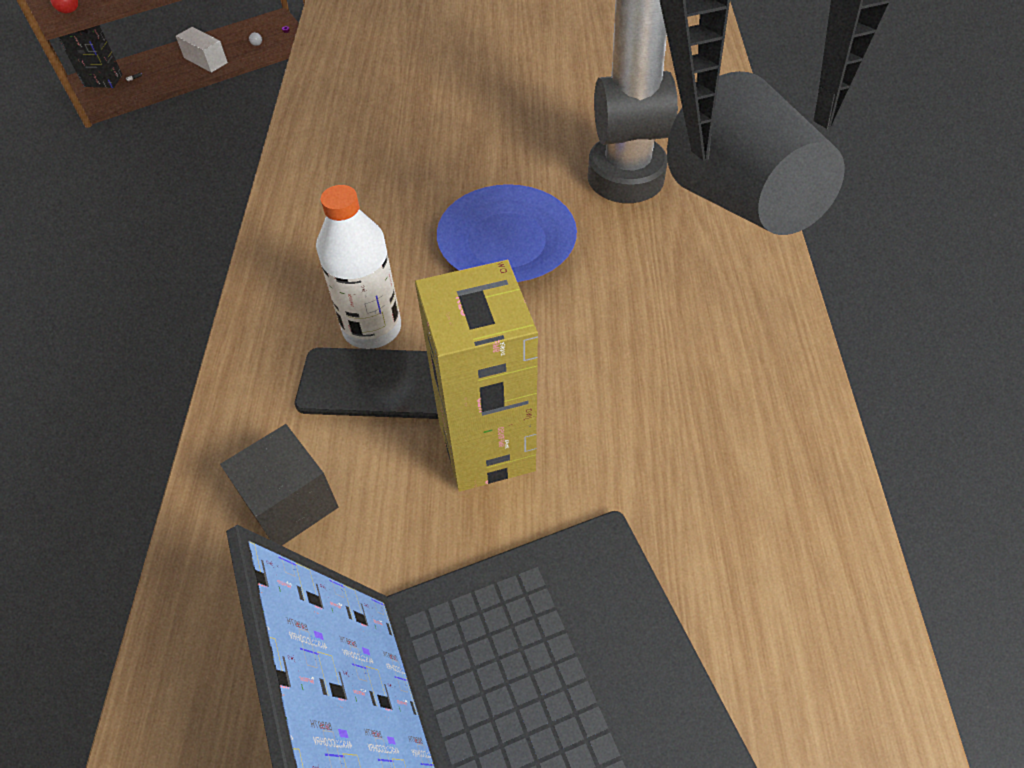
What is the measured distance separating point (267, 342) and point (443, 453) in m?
0.224

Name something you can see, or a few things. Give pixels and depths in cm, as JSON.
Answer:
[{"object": "bottle", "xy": [357, 271], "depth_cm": 68.7}, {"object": "box", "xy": [482, 371], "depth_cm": 55.0}]

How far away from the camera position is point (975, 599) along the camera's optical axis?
135.3 centimetres

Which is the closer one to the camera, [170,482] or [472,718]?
[472,718]

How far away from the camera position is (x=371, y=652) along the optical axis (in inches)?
21.10

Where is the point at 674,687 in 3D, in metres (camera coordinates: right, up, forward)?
(0.119, -0.221, 0.570)

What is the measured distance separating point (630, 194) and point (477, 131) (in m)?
0.225

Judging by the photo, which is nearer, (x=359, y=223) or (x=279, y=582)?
(x=279, y=582)

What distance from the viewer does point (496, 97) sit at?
1012mm

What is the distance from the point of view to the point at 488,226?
86.7 cm

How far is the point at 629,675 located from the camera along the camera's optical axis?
576 millimetres

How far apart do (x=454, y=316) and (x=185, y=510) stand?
0.316 m

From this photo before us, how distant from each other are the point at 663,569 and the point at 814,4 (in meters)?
2.433

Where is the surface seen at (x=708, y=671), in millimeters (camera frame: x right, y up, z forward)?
(148, -216, 588)

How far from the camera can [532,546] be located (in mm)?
636

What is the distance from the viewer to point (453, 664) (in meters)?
0.582

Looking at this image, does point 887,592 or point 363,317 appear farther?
point 363,317

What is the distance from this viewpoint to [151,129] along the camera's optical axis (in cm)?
216.5
